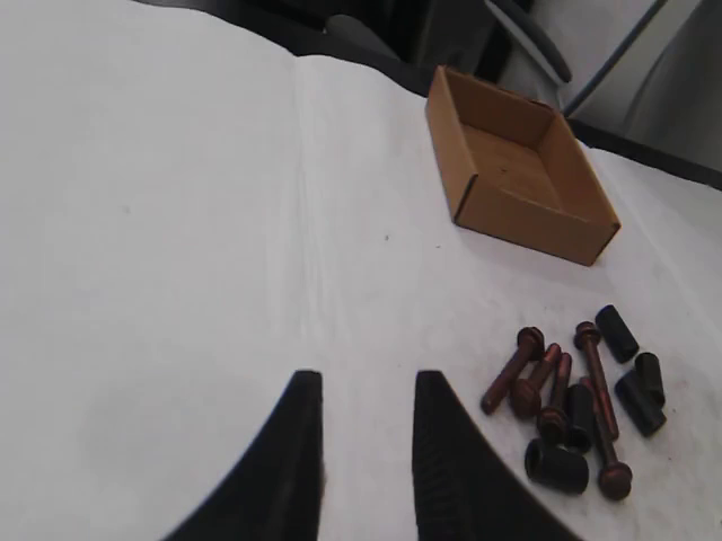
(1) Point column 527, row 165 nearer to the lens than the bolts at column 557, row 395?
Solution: no
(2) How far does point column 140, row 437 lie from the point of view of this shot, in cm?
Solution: 22.0 cm
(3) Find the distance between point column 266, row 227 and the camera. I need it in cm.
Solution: 33.5 cm
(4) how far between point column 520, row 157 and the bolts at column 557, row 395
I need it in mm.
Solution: 278 mm
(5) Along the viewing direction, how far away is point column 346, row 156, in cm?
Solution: 42.4 cm
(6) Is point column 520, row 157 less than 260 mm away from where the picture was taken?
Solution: no
